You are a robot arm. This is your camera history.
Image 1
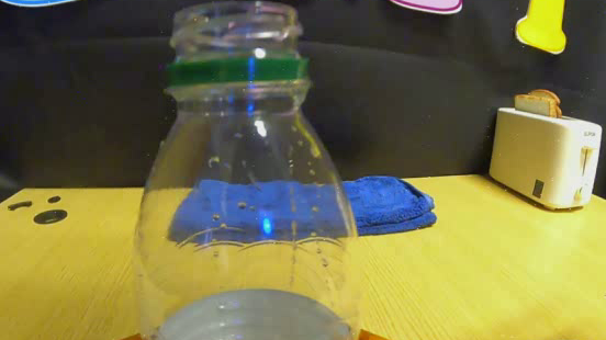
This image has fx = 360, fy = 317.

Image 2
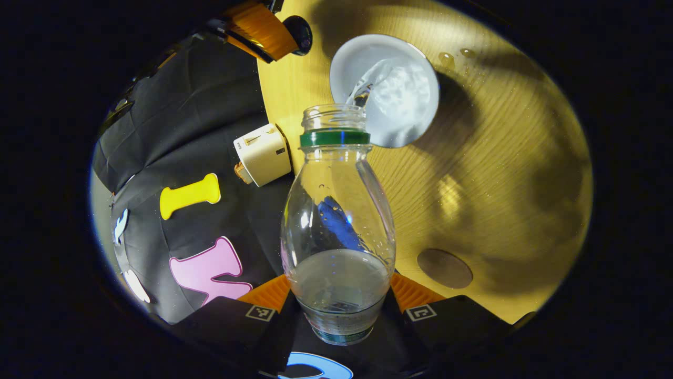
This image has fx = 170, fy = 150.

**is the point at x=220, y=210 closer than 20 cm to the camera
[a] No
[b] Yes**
[a] No

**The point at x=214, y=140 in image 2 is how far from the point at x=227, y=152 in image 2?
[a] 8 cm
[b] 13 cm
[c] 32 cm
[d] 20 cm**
[a] 8 cm

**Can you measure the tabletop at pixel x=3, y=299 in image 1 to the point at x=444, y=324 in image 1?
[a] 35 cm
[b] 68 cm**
[a] 35 cm

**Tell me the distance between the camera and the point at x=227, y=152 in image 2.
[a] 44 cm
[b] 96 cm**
[a] 44 cm

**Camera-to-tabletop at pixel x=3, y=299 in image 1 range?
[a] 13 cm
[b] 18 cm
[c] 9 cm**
[b] 18 cm

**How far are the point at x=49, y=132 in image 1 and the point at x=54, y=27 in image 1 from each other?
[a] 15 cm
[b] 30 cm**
[a] 15 cm

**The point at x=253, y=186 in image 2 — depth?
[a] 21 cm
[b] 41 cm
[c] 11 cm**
[b] 41 cm

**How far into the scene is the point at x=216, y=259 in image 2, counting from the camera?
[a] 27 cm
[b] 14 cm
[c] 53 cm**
[a] 27 cm

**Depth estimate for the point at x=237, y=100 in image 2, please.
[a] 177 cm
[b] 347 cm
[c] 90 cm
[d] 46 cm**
[d] 46 cm

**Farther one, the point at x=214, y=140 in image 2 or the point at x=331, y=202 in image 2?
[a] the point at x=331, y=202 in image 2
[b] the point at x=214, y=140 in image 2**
[b] the point at x=214, y=140 in image 2

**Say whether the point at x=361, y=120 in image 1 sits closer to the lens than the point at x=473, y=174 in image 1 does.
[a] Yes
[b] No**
[a] Yes

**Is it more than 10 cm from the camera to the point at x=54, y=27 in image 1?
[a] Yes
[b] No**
[a] Yes

